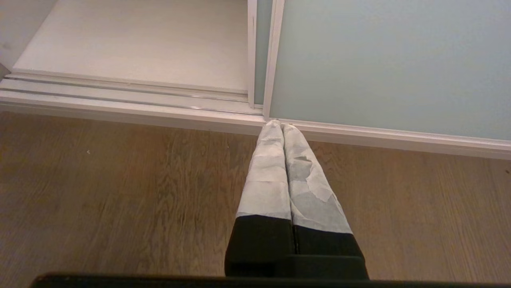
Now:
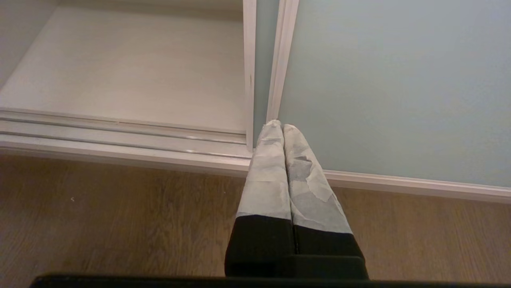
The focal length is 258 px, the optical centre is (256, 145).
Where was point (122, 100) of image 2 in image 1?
[132, 63]
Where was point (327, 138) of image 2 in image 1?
[320, 83]
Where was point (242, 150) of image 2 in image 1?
[244, 107]
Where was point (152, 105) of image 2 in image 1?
[160, 67]
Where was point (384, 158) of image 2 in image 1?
[372, 106]
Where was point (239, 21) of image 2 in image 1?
out of view
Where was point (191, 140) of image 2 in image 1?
[196, 98]
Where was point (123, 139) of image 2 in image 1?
[134, 97]
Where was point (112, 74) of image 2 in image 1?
[123, 40]
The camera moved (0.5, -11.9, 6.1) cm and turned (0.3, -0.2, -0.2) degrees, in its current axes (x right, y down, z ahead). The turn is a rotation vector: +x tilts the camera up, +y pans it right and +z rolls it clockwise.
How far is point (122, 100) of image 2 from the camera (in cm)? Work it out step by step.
Match in image 1: (132, 63)
Lens distortion: small
With the camera's turn undone = (132, 63) rotated by (-0.3, 0.2, 0.2) degrees = (134, 64)
Disparity in y = 64 − 100 = -36 px
Pixels from centre = 64 − 145 = -81 px
Depth = (focal length × move down − pixels from centre × move ahead) ÷ disparity = (258 × (-11.9) − (-81) × 6.1) ÷ (-36) = (-3070.2 − (-494.1)) ÷ (-36) = -2576.1 ÷ (-36) = 71.6 cm
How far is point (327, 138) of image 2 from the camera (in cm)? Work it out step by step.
Match in image 1: (320, 83)
Lens distortion: small
With the camera's turn undone = (320, 83) rotated by (-0.3, 0.2, 0.2) degrees = (321, 85)
Disparity in y = 85 − 138 = -53 px
Pixels from centre = 85 − 145 = -60 px
Depth = (focal length × move down − pixels from centre × move ahead) ÷ disparity = (258 × (-11.9) − (-60) × 6.1) ÷ (-53) = (-3070.2 − (-366)) ÷ (-53) = -2704.2 ÷ (-53) = 51.0 cm
